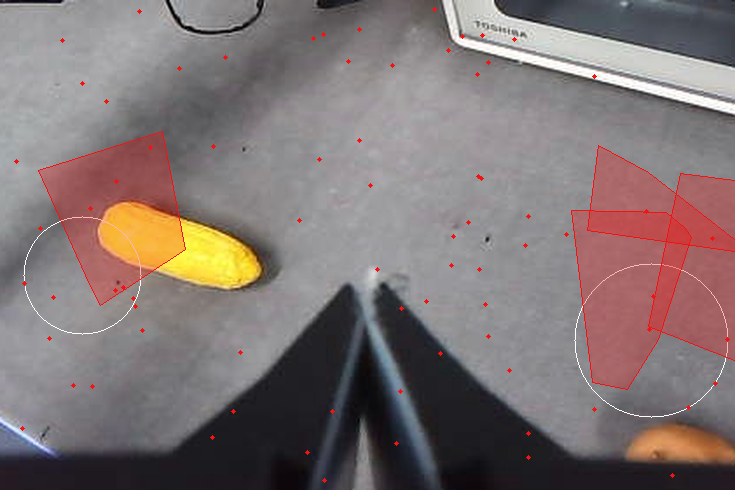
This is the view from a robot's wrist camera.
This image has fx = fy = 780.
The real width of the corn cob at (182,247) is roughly 4.1 centimetres.
